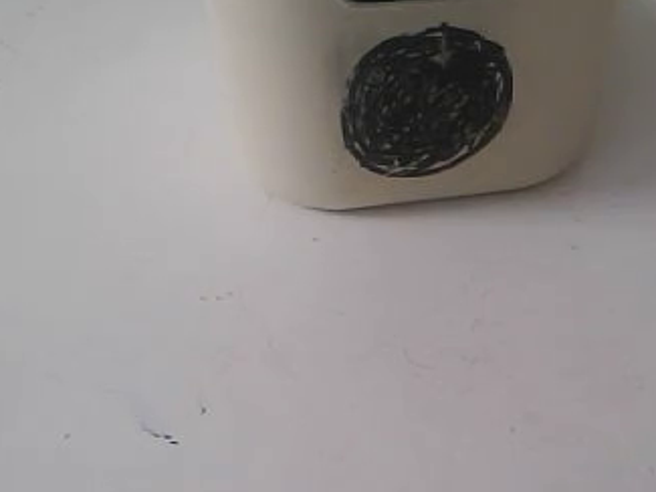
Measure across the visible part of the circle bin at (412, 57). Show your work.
Actual size ≈ 14.5 cm
Edges: (225, 62), (602, 62)
Size in the image = 602 − 225 = 377 px
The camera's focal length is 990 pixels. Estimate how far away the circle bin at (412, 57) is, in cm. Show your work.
Distance from the camera = focal length × actual size ÷ size in the image = 990 × 14.5 ÷ 377 = 38.1 cm
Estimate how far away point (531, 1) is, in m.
0.355
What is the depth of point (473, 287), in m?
0.379
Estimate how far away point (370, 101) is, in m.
0.370
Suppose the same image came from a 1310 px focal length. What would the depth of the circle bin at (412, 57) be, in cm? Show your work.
Distance from the camera = focal length × actual size ÷ size in the image = 1310 × 14.5 ÷ 377 = 50.4 cm
